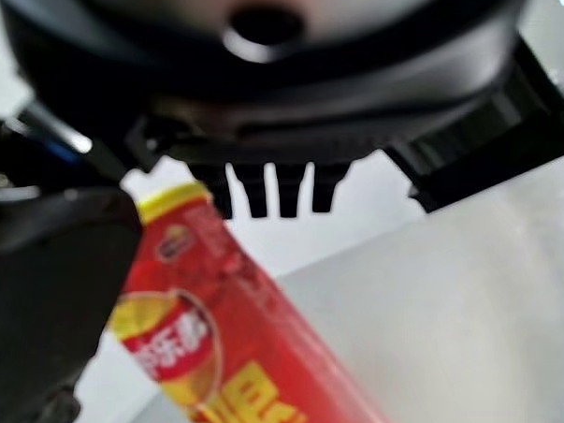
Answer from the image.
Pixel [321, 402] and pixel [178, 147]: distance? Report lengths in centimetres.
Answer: My estimate is 9.9cm.
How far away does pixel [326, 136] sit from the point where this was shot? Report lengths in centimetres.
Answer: It's roughly 6.5cm from the lens.
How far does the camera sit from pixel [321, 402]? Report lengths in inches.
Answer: Around 3.9in.
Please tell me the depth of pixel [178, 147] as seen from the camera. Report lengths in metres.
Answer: Roughly 0.072m.
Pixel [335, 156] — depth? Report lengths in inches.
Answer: 3.1in from the camera.
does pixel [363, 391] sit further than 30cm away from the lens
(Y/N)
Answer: N.
